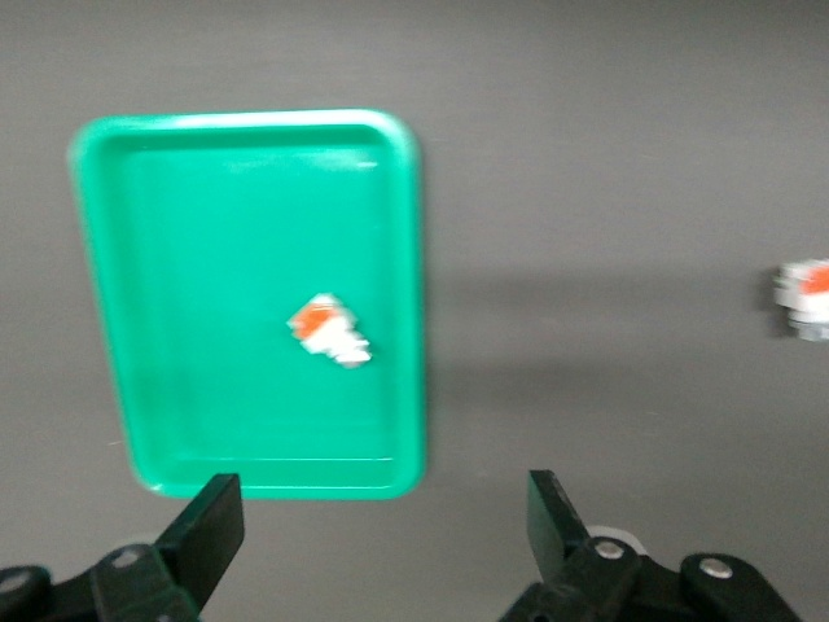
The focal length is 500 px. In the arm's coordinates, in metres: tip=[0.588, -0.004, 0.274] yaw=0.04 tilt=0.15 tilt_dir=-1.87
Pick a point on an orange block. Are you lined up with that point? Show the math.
Orange block: pixel (330, 331)
Going straight down, the gripper lands at: (422, 314)
Offset right in the picture: about -0.074 m
Offset up in the picture: about -0.007 m
Picture right, in the arm's axes = (cos(yaw), sin(yaw)) = (cos(0.04), sin(0.04)) = (0.999, 0.040)
Picture up, in the arm's axes = (-sin(yaw), cos(yaw)) = (-0.040, 0.999)
Move = offset right * picture right + offset up * picture up = -0.074 * (0.999, 0.040) + (-0.007) * (-0.040, 0.999) = (-0.074, -0.010) m
Target = tip + move = (0.588, -0.004) + (-0.074, -0.010) = (0.514, -0.014) m
Distance to move = sqrt((-0.074)^2 + (-0.010)^2) = 0.075 m
Lined up (within 0.02 m)? 0.075 >= 0.02, so no
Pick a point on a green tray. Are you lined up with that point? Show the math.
Green tray: pixel (194, 258)
Going straight down, the gripper lands at: (422, 314)
Offset right in the picture: about -0.195 m
Offset up in the picture: about 0.051 m
Picture right, in the arm's axes = (cos(yaw), sin(yaw)) = (cos(0.04), sin(0.04)) = (0.999, 0.040)
Picture up, in the arm's axes = (-sin(yaw), cos(yaw)) = (-0.040, 0.999)
Move = offset right * picture right + offset up * picture up = -0.195 * (0.999, 0.040) + 0.051 * (-0.040, 0.999) = (-0.197, 0.043) m
Target = tip + move = (0.588, -0.004) + (-0.197, 0.043) = (0.391, 0.039) m
Distance to move = sqrt((-0.197)^2 + 0.043^2) = 0.202 m
Lined up (within 0.02 m)? 0.202 >= 0.02, so no
